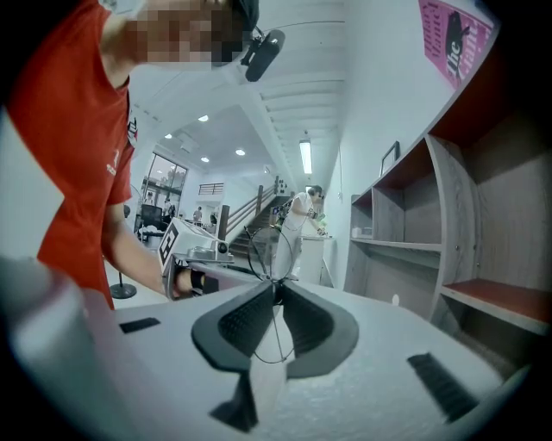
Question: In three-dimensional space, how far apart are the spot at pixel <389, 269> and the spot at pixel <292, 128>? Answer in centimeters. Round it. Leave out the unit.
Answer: 255

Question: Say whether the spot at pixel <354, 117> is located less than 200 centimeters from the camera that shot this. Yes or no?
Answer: Yes.

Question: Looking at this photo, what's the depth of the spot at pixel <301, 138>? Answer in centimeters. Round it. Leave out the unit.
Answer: 236

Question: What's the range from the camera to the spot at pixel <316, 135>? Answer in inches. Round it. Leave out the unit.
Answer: 87

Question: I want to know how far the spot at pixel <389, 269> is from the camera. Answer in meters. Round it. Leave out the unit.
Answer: 0.43

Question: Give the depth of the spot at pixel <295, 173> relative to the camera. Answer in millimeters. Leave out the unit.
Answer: 3744

